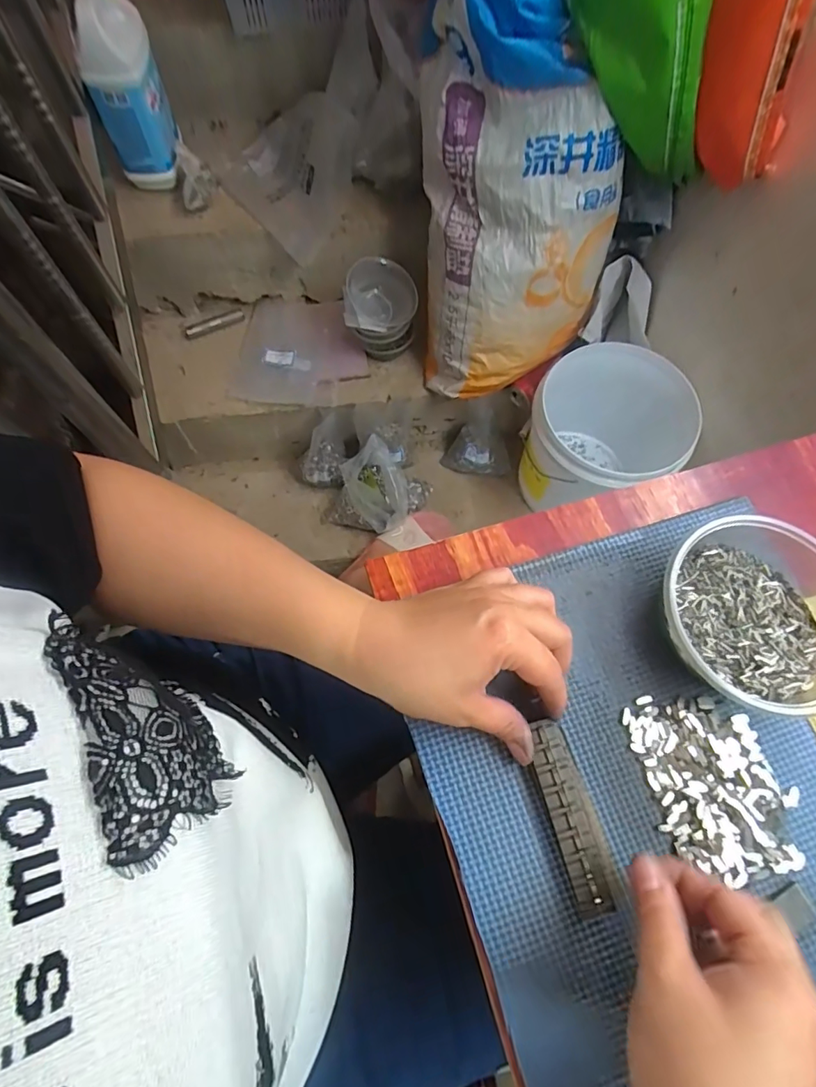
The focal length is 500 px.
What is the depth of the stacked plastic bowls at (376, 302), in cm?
90.9
